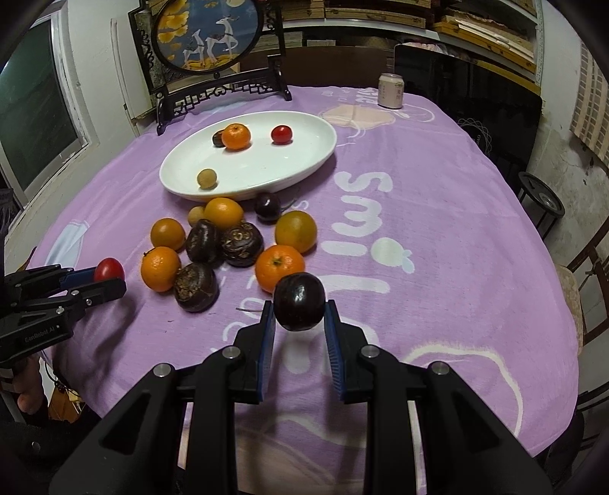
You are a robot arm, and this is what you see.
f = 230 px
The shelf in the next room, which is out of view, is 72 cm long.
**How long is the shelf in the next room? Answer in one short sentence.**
The shelf in the next room is 72 cm long.

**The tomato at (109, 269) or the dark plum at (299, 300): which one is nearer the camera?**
the dark plum

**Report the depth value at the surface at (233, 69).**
approx. 1.002 meters

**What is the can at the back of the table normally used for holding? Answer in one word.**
Drinks

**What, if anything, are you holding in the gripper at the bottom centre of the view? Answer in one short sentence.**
I have a dark, shiny, round fruit between the gripper's jaws.

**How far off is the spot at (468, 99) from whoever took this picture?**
approx. 1.561 meters

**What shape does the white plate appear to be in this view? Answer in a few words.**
A smooth oval

